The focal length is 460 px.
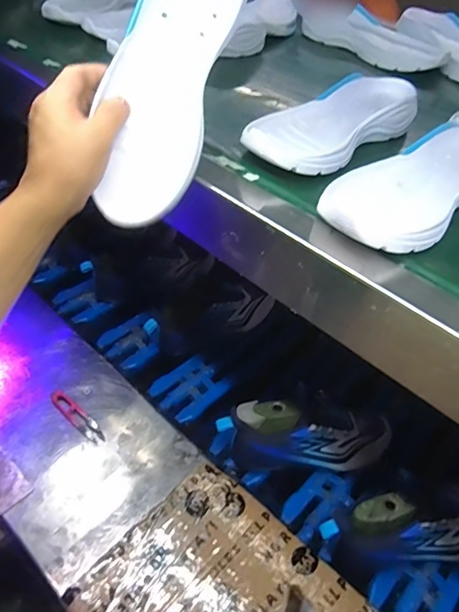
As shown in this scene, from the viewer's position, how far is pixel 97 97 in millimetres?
402

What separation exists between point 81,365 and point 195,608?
37.9cm

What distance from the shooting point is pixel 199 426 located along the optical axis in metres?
0.724

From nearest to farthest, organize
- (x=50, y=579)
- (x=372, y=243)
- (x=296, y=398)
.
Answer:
(x=372, y=243) → (x=50, y=579) → (x=296, y=398)

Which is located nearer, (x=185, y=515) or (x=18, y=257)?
(x=18, y=257)

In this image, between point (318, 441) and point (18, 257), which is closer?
point (18, 257)

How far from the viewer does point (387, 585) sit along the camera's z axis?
585 mm

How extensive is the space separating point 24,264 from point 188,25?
25.5cm

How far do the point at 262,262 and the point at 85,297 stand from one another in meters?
0.537

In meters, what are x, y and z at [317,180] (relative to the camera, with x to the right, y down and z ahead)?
(0.087, -0.123, 0.453)

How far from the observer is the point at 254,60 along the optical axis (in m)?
0.720

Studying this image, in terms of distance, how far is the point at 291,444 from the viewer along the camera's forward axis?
0.636 metres

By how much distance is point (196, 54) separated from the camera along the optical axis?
41.4cm

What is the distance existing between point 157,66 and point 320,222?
7.87 inches

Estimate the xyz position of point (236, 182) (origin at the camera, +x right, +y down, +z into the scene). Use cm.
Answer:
(0.7, -12.7, 47.5)

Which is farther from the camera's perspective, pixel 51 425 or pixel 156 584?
pixel 51 425

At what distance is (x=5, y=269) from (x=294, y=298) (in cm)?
24.5

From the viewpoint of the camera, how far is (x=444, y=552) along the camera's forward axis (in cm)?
58.8

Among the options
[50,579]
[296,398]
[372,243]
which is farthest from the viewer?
[296,398]

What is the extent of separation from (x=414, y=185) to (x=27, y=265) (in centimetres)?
36.0

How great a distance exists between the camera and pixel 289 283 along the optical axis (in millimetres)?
420

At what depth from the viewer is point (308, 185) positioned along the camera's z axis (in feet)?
1.482

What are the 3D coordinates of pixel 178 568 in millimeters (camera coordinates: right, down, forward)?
(-59, 305, 536)
